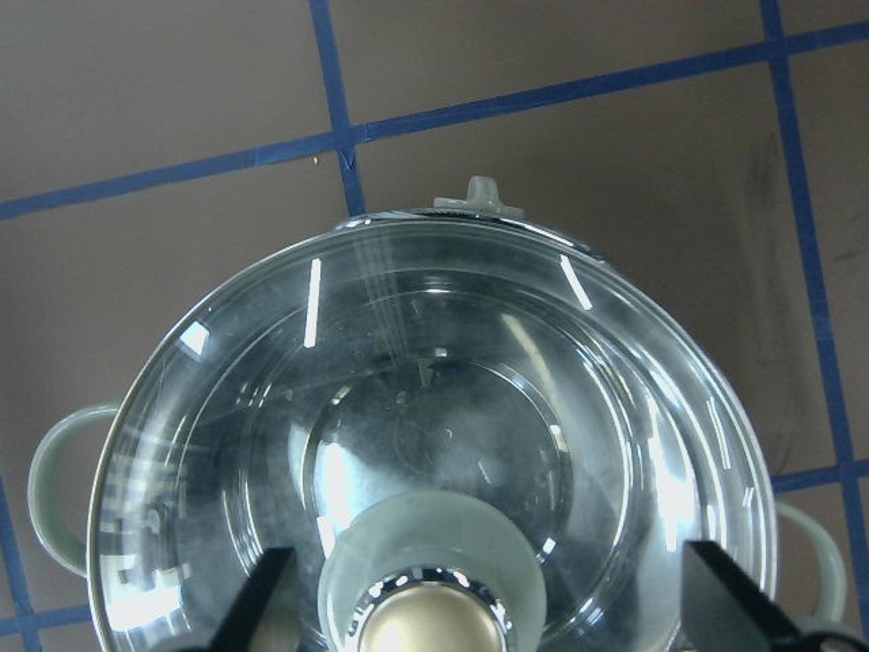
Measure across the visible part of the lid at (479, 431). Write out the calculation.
Actual span: about 22.2 cm
Edges: (113, 431), (751, 431)
Apparent span = 751 - 113 = 638 px
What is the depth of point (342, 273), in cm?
23.0
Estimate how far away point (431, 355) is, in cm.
30.1
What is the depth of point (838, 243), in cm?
34.5
